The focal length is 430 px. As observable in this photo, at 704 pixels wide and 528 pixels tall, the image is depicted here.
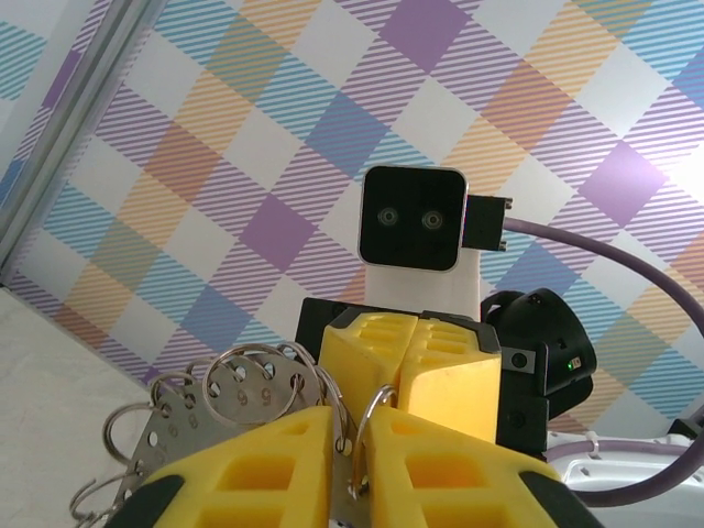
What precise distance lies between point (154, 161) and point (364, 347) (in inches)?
25.04

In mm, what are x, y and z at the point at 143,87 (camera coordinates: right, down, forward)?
(-295, -260, 624)

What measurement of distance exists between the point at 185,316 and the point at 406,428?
0.670m

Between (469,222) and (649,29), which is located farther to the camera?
(649,29)

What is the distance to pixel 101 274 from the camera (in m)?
0.688

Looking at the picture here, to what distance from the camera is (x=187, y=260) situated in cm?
67.2

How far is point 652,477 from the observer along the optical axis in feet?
0.721

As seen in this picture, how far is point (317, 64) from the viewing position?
600mm

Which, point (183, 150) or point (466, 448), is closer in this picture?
point (466, 448)

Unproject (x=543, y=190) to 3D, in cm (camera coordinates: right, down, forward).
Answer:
(28.1, -10.6, 61.1)

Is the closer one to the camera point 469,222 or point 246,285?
point 469,222

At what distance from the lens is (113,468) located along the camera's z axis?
0.503 meters

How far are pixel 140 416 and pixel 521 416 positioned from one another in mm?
575

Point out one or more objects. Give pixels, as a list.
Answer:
- keyring (248, 378)

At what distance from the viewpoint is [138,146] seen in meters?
0.642

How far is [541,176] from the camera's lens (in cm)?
60.7

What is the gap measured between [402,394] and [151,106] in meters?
0.667

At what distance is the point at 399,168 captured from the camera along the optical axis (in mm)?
172
